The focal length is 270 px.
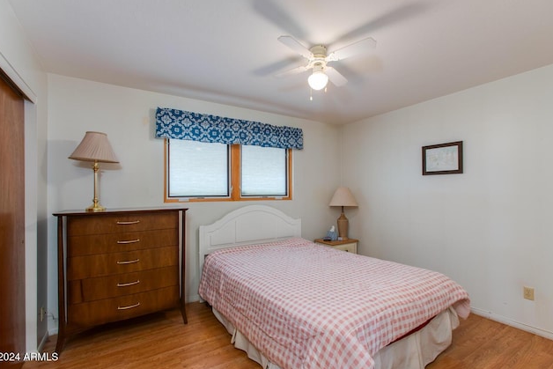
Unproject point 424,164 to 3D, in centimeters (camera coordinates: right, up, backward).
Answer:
(178, 24, -328)

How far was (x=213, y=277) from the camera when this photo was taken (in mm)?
2671

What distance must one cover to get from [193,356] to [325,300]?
1.20 metres

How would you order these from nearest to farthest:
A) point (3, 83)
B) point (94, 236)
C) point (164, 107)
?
point (3, 83), point (94, 236), point (164, 107)

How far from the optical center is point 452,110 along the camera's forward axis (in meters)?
3.04

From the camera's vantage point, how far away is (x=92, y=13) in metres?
1.68

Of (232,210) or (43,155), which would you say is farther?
(232,210)

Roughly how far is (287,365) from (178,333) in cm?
132

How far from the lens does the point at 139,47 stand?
6.78 ft

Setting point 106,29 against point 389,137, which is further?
point 389,137

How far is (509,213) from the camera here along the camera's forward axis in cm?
262

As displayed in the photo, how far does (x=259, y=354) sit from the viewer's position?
1.96 m

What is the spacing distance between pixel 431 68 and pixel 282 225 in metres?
2.38

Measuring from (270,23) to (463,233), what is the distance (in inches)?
112

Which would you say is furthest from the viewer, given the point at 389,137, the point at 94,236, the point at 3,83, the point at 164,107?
the point at 389,137

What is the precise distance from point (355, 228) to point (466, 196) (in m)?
1.59

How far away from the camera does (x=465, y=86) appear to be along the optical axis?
2839 mm

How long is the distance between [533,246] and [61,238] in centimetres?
399

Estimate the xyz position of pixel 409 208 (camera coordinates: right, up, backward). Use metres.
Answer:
(1.68, -0.30, -3.47)

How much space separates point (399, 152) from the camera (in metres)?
3.59

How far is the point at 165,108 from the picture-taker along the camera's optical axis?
9.83 ft

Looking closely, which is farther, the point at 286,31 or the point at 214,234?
the point at 214,234

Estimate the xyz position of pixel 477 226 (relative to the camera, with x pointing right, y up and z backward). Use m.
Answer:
(2.09, -0.44, -2.83)
